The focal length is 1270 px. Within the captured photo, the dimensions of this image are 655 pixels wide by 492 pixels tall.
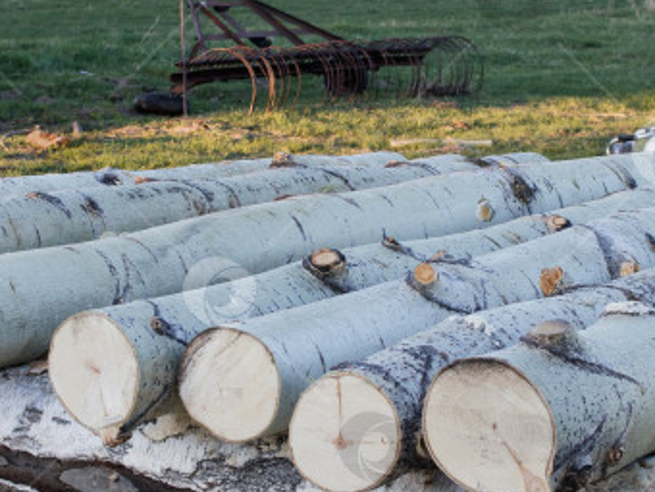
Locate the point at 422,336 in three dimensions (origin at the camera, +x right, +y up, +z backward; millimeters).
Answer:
(230, -218, -3091)

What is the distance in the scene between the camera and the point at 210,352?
10.2ft

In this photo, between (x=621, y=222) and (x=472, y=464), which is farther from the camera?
(x=621, y=222)

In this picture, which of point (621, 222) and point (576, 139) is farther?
point (576, 139)

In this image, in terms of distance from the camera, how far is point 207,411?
3104 mm

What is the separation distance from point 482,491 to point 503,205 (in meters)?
2.51

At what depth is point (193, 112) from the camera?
11405 mm

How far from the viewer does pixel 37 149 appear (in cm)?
942

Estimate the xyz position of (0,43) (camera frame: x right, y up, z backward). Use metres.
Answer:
(-3.97, 2.46, -15.37)

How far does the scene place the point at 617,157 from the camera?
606 centimetres

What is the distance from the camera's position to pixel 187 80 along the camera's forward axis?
11218mm

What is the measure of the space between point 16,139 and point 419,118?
342 cm

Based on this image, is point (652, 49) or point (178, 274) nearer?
point (178, 274)

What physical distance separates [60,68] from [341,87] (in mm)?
3208

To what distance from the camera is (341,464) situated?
113 inches

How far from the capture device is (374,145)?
31.9 feet

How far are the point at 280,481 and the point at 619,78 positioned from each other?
36.0 ft

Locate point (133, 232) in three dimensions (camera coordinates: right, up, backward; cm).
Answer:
(-65, 5, -426)

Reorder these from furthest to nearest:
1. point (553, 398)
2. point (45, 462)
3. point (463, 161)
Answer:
point (463, 161), point (45, 462), point (553, 398)

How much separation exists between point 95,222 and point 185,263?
62 cm

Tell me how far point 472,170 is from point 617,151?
3308mm

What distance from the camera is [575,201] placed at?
17.9ft

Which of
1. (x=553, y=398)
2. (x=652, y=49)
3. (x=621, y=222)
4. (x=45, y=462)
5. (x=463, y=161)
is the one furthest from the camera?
(x=652, y=49)
